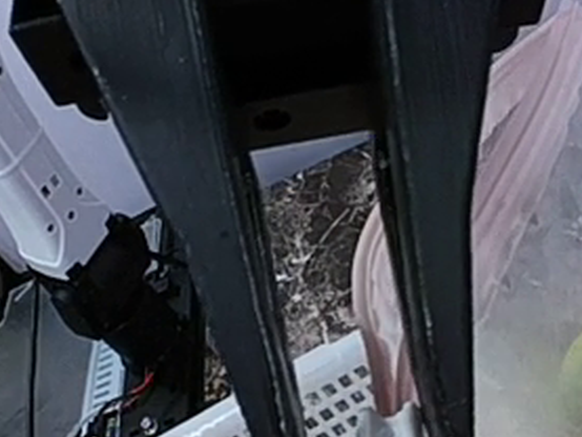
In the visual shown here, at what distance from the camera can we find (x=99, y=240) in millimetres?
521

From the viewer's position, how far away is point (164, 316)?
0.596 metres

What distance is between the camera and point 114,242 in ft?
1.743

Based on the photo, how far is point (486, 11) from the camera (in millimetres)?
96

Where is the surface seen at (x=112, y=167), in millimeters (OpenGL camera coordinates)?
(-197, 54, -776)

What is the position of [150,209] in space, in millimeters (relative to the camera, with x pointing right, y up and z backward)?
(-157, 10, -797)

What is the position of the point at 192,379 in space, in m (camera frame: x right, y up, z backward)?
(-0.081, -0.129, -0.571)

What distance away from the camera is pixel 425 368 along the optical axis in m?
0.097

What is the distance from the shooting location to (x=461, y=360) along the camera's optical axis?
0.319 ft

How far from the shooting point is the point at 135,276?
0.556 m

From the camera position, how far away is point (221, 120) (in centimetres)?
9.5

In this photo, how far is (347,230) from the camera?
61.7 centimetres
